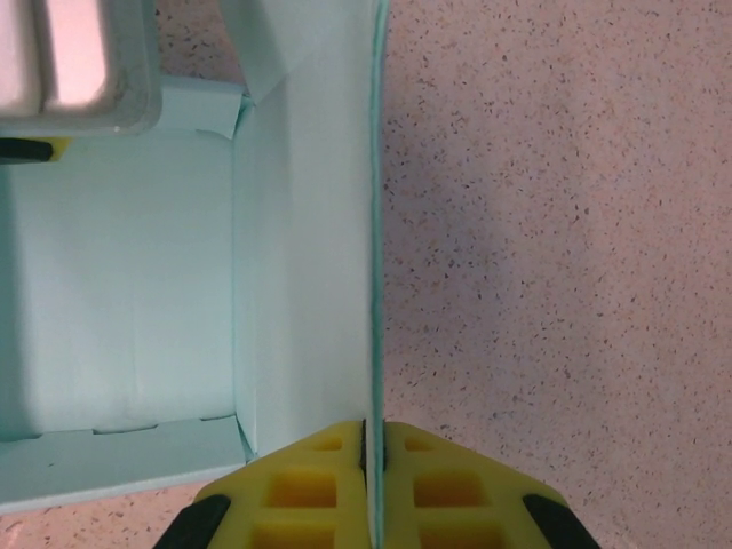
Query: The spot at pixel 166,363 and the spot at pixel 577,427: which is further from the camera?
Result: The spot at pixel 577,427.
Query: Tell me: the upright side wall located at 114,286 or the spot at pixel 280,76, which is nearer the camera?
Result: The spot at pixel 280,76.
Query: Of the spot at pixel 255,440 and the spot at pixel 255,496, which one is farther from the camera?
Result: The spot at pixel 255,440.
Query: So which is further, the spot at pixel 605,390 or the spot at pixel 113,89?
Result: The spot at pixel 605,390.
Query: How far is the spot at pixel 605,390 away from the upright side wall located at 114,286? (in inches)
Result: 12.3 in.
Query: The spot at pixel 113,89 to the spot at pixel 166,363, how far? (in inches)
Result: 6.3 in.
